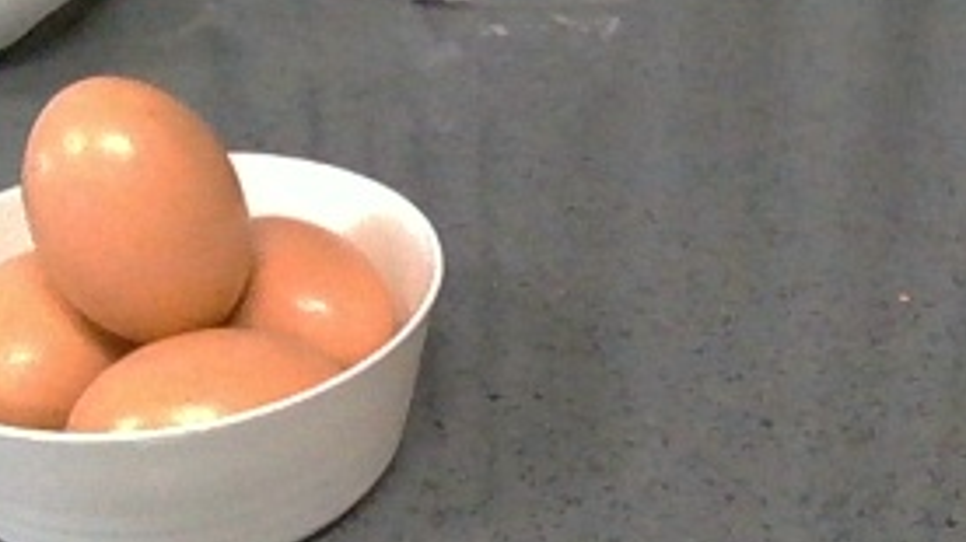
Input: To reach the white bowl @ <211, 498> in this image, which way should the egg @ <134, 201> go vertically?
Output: Down
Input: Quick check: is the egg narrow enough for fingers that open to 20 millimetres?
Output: No
